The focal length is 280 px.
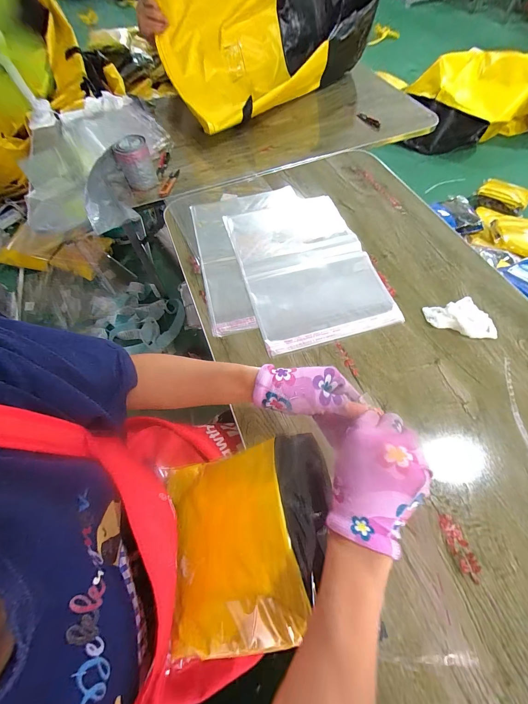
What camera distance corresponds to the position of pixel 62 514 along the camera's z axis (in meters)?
0.21

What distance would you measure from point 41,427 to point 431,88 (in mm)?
2187

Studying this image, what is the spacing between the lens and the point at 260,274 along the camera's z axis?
0.59 meters

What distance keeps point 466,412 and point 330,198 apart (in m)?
0.57

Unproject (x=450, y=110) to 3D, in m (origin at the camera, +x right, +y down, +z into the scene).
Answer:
(0.967, -1.252, 1.454)

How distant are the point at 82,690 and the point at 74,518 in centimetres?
10.0

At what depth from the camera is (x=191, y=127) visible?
2.741 ft

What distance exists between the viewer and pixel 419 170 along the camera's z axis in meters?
1.54

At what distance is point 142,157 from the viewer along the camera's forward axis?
696 millimetres

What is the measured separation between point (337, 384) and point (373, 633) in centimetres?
20.6

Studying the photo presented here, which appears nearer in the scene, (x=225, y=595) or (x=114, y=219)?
(x=225, y=595)

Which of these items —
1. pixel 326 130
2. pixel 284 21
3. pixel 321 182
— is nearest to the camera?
pixel 321 182

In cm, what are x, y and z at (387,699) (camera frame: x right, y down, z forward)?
(13.4, 37.7, 30.4)

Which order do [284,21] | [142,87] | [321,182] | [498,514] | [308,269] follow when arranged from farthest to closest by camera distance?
[142,87], [284,21], [321,182], [308,269], [498,514]

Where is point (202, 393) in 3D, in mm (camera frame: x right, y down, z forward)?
(-79, 53, 357)

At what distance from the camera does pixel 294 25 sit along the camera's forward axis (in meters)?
1.01

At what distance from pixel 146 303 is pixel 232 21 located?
0.96 meters

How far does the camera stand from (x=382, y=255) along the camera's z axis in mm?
612

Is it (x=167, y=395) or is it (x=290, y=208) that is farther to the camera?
(x=290, y=208)

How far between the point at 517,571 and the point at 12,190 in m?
1.93

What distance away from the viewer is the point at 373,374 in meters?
0.48

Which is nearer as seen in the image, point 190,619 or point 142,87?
point 190,619

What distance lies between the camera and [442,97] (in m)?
1.48
